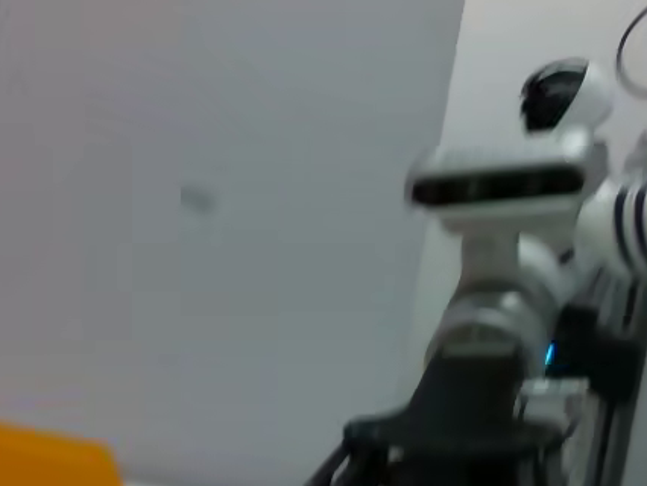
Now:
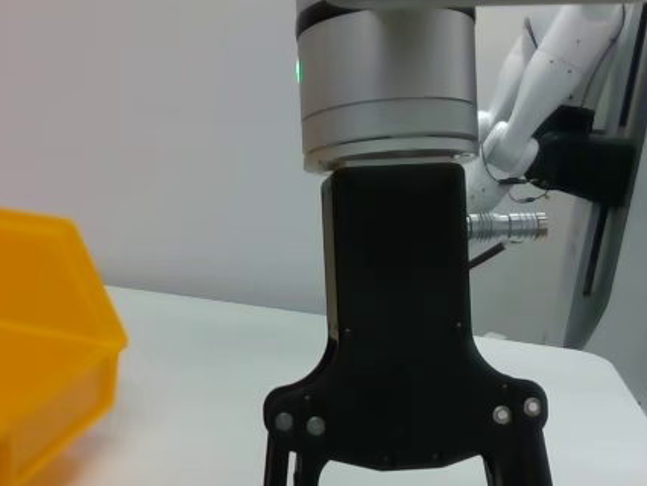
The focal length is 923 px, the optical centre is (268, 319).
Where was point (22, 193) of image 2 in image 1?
[49, 389]
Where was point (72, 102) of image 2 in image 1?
[105, 305]
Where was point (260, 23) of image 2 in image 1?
[288, 242]
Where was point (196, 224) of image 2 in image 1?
[217, 425]
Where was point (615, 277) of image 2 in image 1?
[625, 474]
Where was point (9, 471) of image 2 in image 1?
out of view
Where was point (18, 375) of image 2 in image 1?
out of view
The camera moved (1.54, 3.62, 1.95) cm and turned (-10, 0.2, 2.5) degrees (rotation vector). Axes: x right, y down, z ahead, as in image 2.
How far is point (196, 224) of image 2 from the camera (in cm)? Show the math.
In image 1: (217, 425)
Lens distortion: small
Without the rotation = (217, 425) rotated by (10, -0.2, -2.5) degrees = (215, 266)
Shift in y = 266 - 224 = 42 px
Pixels from centre = 266 - 319 = -53 px
Depth = (focal length · move down - pixels from centre · move ahead) / shift = (923 · 3.62 - (-53) · 1.95) / 42 = (3341.26 - (-103.35)) / 42 = 3444.61 / 42 = 82.0 cm
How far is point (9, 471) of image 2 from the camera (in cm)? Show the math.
In image 1: out of view, so can't triangulate
Depth ≈ 37.9 cm
